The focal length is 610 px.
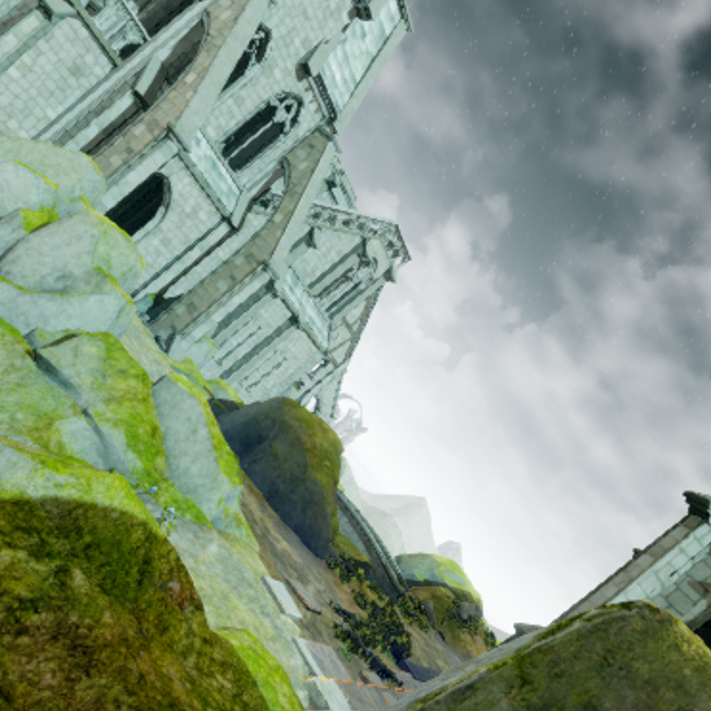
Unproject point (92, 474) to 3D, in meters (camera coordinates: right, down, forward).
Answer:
(-1.87, 0.86, 4.23)

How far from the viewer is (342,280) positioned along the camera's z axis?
136 ft

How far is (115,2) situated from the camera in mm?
22376

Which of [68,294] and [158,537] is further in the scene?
[68,294]

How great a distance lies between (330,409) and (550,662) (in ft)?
161

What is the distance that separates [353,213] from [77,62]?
15.7 m

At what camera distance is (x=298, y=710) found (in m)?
4.65

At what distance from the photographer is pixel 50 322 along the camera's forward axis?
591 inches

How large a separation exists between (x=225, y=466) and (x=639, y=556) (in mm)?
9173

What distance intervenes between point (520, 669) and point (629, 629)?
1.48ft

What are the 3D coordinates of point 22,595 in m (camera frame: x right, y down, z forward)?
(-1.84, 1.33, 3.19)

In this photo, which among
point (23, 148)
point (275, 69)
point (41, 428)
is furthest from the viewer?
point (275, 69)

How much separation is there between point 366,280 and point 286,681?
34725 mm

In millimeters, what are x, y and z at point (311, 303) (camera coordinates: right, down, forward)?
(-2673, -2841, 36467)

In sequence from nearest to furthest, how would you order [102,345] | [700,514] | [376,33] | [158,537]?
[158,537] < [700,514] < [102,345] < [376,33]

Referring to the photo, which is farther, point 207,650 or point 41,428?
point 41,428

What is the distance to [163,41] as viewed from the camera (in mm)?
23435

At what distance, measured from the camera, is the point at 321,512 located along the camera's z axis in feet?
72.8

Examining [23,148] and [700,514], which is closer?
[700,514]

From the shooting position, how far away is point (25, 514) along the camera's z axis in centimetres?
370

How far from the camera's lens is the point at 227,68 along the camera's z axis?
72.7ft

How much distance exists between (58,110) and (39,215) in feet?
26.6

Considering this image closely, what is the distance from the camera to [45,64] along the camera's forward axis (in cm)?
2206
